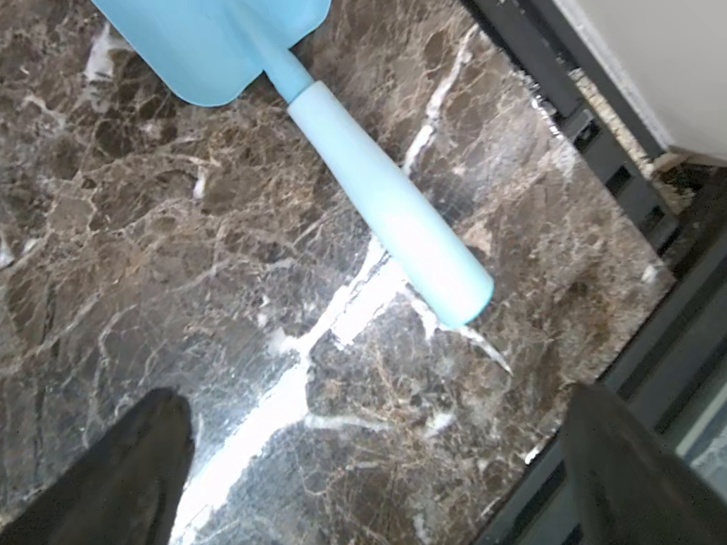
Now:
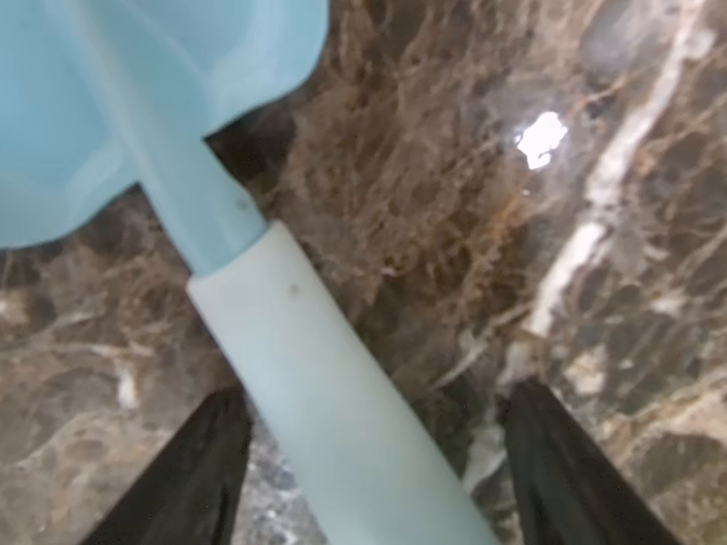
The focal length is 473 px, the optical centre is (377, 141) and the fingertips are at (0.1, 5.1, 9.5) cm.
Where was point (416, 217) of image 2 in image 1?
[357, 110]
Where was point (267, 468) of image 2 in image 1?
[262, 247]
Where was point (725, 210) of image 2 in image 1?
[479, 128]
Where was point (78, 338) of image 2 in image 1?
[183, 151]
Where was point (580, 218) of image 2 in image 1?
[423, 122]
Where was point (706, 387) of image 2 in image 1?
[476, 218]
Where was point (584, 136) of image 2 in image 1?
[425, 86]
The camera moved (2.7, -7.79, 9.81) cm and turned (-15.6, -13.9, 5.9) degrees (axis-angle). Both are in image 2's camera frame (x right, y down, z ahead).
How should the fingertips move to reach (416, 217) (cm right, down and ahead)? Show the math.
In image 1: (357, 110)
Lens distortion: small
Corrected for the turn = (357, 110) rotated by (15.6, 13.9, -5.9) degrees = (465, -31)
Shift in y = -31 - 217 = -248 px
Pixels from centre = -31 - 141 = -172 px
Depth = (focal length · move down - pixels from centre · move ahead) / shift = (473 · (-7.79) - (-172) · 9.81) / (-248) = (-3684.67 - (-1687.32)) / (-248) = -1997.35 / (-248) = 8.1 cm
Right of the camera = (x - centre x) · depth / focal length = (416 - 377) · 8.1 / 473 = 0.7 cm
Down from the camera = (y - centre y) · depth / focal length = (217 - 141) · 8.1 / 473 = 1.3 cm
Offset = (right, down, depth) - fingertips = (0.7, 1.3, 8.1) - (0.1, 5.1, 9.5) = (0.6, -3.8, -1.4) cm
If I closed now, would that point be between the fingertips? no
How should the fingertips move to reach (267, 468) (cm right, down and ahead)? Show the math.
In image 1: (262, 247)
Lens distortion: small
Corrected for the turn = (262, 247) rotated by (15.6, 13.9, -5.9) degrees = (385, 120)
Shift in y = 120 - 468 = -348 px
Pixels from centre = 120 - 141 = -21 px
Depth = (focal length · move down - pixels from centre · move ahead) / shift = (473 · (-7.79) - (-21) · 9.81) / (-348) = (-3684.67 - (-206.01)) / (-348) = -3478.66 / (-348) = 10.0 cm
Right of the camera ≈ -2.3 cm
Down from the camera ≈ 6.4 cm
Offset = (right, down, depth) - fingertips = (-2.3, 6.4, 10.0) - (0.1, 5.1, 9.5) = (-2.4, 1.3, 0.5) cm
If I closed now, would that point be between the fingertips? maybe
